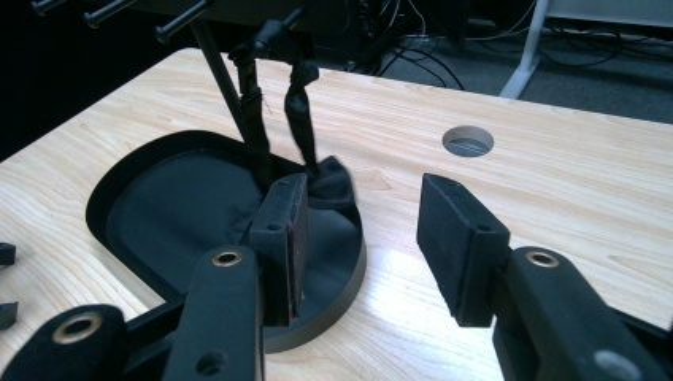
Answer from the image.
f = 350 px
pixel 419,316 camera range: 23.9 cm
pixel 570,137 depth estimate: 33.2 cm
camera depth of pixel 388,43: 174.3 cm
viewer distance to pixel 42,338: 5.2 cm
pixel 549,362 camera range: 5.2 cm
